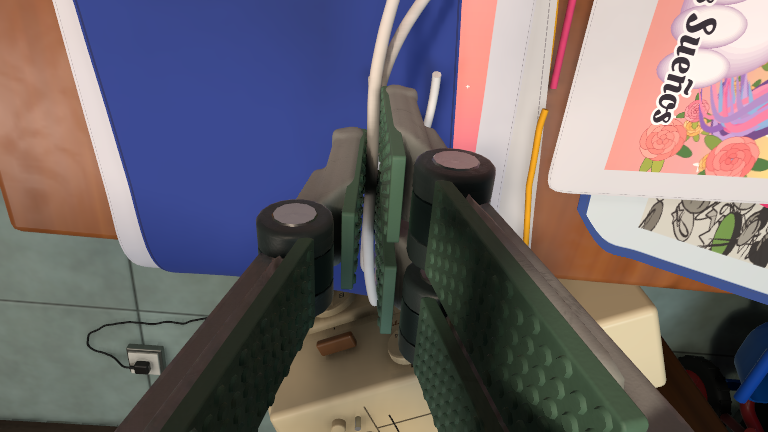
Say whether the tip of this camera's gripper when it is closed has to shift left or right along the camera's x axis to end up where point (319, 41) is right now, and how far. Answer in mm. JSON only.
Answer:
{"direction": "left", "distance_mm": 30}

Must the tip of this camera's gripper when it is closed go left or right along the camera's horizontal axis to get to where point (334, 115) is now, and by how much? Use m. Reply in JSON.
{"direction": "left", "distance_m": 0.024}

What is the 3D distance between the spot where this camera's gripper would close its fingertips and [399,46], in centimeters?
5.8

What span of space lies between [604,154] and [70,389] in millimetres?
1728

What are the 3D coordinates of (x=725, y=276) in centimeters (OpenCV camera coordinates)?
(24.6, 4.4, 34.6)

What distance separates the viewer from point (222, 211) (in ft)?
0.992

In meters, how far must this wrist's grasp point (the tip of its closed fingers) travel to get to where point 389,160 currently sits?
0.053

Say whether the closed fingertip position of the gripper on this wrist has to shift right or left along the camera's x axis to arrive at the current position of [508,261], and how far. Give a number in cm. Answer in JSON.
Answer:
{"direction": "right", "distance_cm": 2.6}

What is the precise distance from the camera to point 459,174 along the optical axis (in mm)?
110

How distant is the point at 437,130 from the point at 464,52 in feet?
0.149

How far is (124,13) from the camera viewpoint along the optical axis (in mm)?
246

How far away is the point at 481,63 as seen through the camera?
10.41 inches

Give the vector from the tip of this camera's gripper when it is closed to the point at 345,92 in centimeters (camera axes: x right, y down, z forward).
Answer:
(-1.7, -5.7, 9.4)

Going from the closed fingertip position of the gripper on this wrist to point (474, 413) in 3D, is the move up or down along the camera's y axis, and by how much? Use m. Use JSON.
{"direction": "down", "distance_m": 0.052}

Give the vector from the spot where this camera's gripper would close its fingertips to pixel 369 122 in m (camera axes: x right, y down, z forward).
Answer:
(-0.001, -0.023, 0.003)

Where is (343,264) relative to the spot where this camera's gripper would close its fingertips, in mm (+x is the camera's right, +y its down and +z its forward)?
(-7, 26, -39)

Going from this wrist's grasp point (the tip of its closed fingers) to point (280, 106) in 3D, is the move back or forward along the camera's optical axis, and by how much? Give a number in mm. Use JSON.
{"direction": "forward", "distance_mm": 97}

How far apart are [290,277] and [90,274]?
1.406 m

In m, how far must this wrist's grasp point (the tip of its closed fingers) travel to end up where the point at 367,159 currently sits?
0.014

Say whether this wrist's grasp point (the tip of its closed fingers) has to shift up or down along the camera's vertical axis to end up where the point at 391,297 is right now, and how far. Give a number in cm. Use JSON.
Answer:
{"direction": "down", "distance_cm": 3.6}
